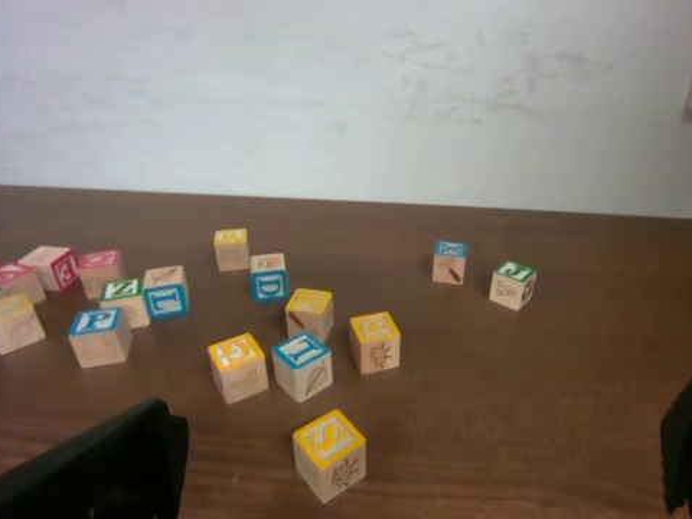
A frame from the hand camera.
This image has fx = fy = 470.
Operator: How much should the hand move in the plane normal to the approach direction to point right at the yellow-faced cube at (329,444)? Reply in plain English.
Robot: Shift 1.6 in to the left and 5.0 in down.
Operator: In the approach direction, what's the distance between the fingertips and the yellow-faced cube at (329,444)? Reply in plain English.
Robot: Looks like 4.6 in.
